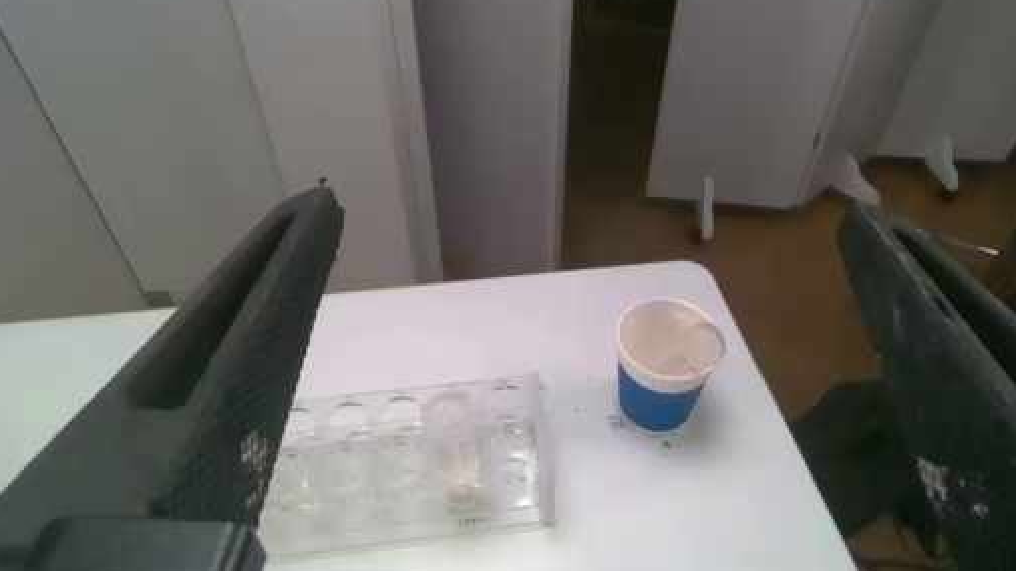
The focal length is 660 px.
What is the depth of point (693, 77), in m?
1.53
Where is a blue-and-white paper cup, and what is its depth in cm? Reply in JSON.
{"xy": [670, 336], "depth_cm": 48.5}
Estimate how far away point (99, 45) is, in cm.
114.4
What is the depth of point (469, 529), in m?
0.46
